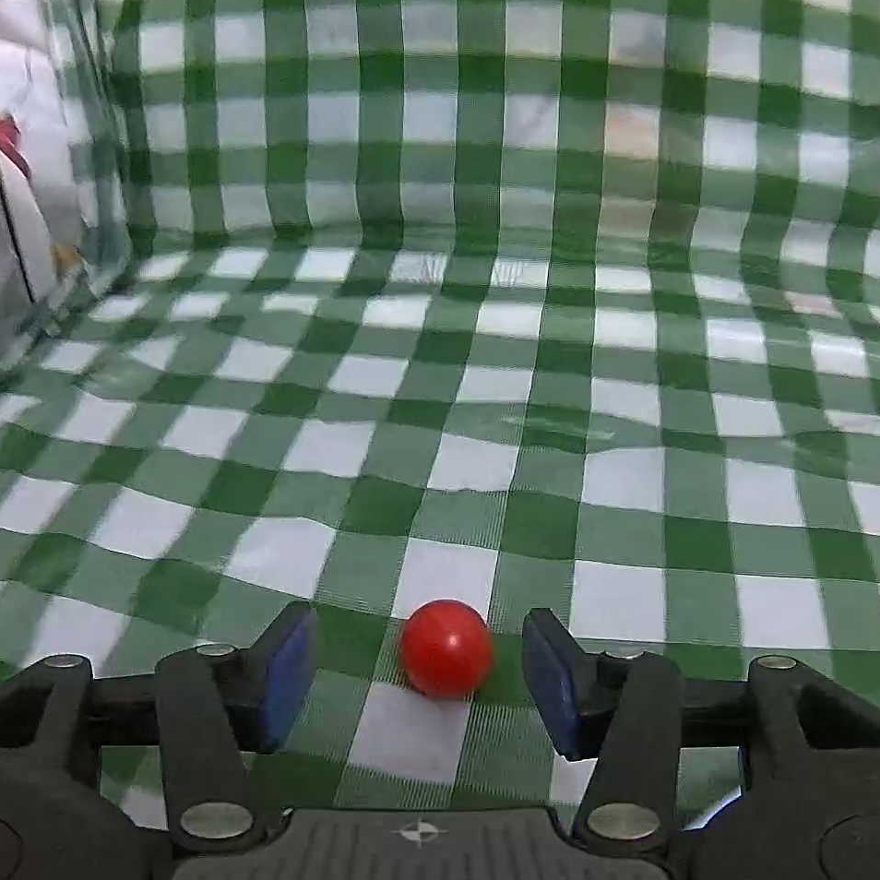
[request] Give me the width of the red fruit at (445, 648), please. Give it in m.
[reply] 0.030 m
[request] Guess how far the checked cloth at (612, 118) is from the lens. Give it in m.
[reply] 0.367 m
